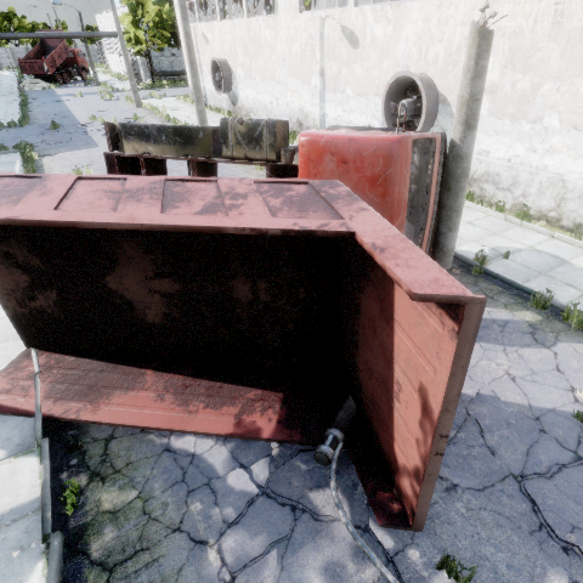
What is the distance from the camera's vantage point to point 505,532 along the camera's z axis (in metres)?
3.97

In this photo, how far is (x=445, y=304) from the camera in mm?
2704

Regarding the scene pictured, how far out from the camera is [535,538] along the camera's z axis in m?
3.89

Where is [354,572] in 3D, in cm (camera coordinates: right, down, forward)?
(66, 292, 381)

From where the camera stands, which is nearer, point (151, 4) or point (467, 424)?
point (467, 424)

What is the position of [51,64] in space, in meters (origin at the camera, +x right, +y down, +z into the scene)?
(-28.88, -27.34, 51.60)

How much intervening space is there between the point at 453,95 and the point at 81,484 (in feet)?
45.4

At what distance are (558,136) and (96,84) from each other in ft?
183

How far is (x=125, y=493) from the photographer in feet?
15.7

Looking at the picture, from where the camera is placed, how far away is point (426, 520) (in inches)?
164

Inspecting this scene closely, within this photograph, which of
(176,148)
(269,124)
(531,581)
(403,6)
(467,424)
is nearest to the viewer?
(531,581)

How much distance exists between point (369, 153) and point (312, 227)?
3.28 meters

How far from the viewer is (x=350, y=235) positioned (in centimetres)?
339

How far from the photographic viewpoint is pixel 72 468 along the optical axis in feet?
17.0

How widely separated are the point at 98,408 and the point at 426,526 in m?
4.76

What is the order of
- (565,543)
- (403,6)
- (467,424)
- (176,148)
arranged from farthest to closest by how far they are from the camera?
(403,6) > (176,148) > (467,424) > (565,543)

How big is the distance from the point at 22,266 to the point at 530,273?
981cm

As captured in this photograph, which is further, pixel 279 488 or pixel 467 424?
pixel 467 424

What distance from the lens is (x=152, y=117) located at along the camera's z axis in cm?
2970

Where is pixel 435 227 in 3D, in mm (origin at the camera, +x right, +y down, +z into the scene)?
(3188, -1379, 8413)

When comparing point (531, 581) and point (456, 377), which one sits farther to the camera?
point (531, 581)

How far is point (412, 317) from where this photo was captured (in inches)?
127

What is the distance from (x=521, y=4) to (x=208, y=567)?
13641mm
